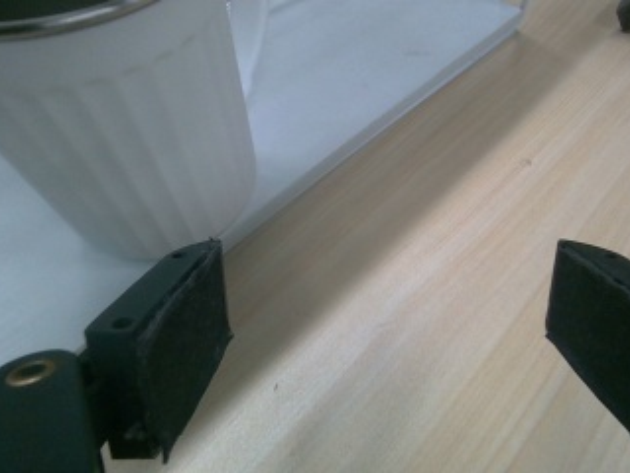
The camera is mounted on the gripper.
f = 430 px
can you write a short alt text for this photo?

a robot gripper's black fingers open above a wood-grain surface, next to a white ribbed cup.

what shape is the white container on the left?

it's round with ribbed sides that narrow toward the bottom.

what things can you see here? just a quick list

white cup, pale board, wood-look surface, black gripper fingers

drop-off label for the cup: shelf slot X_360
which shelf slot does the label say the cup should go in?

the label says it goes in shelf slot X_360.

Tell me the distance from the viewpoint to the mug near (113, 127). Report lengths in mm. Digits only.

116

